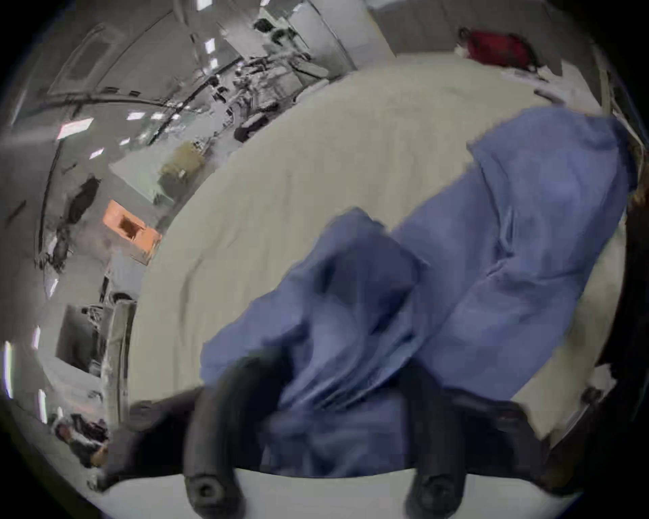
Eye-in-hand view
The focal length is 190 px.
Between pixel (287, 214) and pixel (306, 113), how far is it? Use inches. Roughly 19.2 in in a straight line.
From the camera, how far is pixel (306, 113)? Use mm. I'd estimate 493 mm.
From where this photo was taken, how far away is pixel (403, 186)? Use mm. Pixel (403, 186) sits about 160 mm away.
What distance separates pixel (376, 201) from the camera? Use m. It's 0.167 m away.
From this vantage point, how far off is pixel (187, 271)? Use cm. Close to 33.6 cm.
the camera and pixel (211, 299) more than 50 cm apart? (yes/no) No
